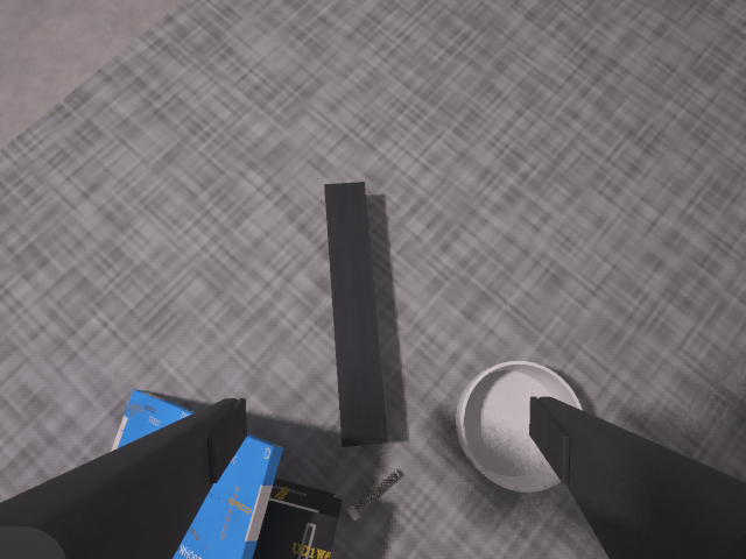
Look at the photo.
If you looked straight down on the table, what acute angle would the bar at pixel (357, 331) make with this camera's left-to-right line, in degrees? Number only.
85

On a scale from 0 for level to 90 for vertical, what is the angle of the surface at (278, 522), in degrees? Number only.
0

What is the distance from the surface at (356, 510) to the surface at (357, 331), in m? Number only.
0.10

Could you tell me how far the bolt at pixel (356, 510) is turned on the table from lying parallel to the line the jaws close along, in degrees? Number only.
39

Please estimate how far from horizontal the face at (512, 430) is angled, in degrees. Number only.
0

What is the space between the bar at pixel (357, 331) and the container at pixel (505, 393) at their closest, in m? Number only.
0.04

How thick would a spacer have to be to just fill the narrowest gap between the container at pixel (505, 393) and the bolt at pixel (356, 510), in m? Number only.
0.04

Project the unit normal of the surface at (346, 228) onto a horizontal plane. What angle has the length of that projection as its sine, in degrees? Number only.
0

